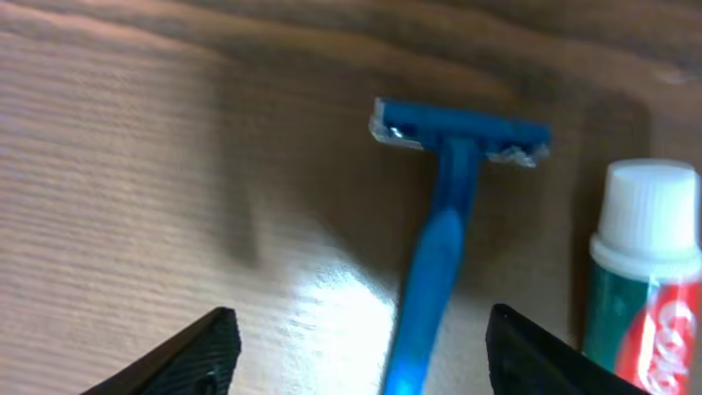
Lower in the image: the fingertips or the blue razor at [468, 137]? The fingertips.
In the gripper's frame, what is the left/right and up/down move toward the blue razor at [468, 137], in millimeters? 30 millimeters right, then 47 millimeters up.
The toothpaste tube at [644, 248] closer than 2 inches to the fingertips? No
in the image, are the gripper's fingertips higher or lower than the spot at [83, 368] Higher.
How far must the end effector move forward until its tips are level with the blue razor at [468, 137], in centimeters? Approximately 1.5 centimeters.
